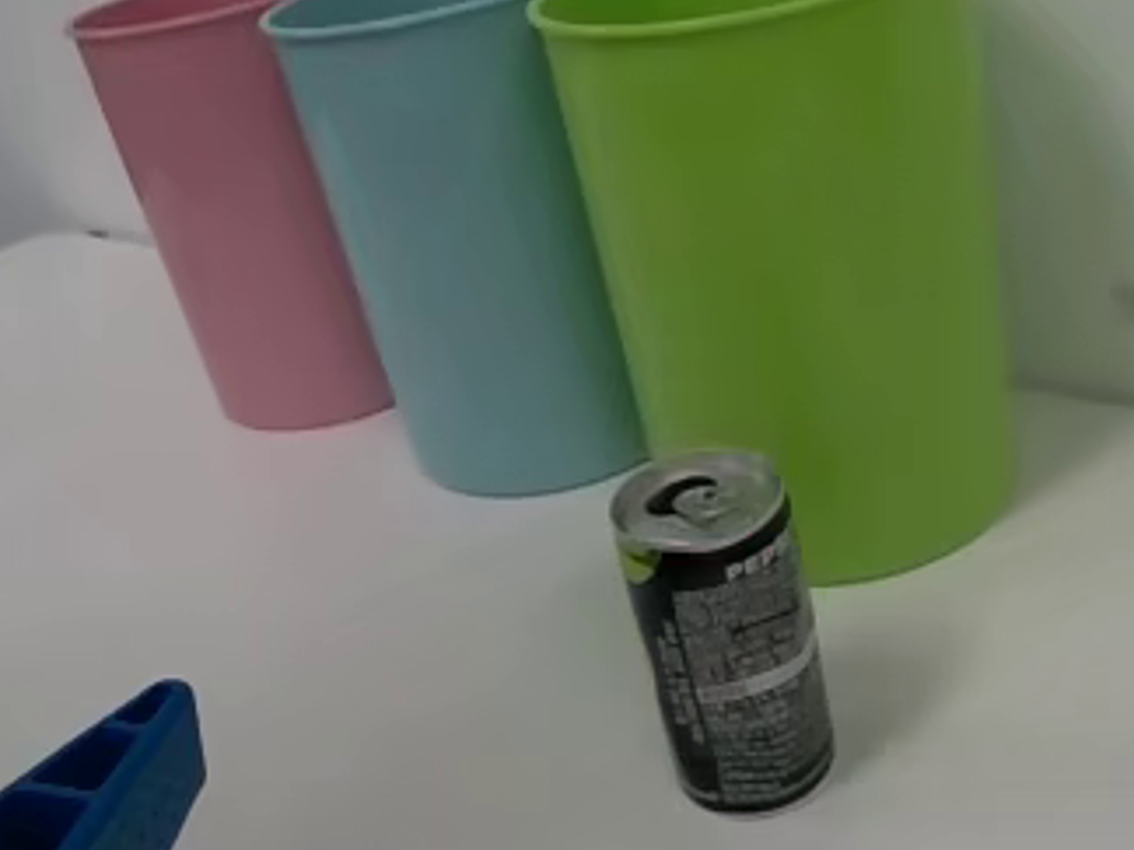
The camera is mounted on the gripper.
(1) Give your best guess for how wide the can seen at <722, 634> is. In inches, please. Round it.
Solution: About 2in.
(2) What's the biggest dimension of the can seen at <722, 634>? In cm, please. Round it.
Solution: About 11cm.
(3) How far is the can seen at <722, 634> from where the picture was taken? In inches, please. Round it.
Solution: About 15in.
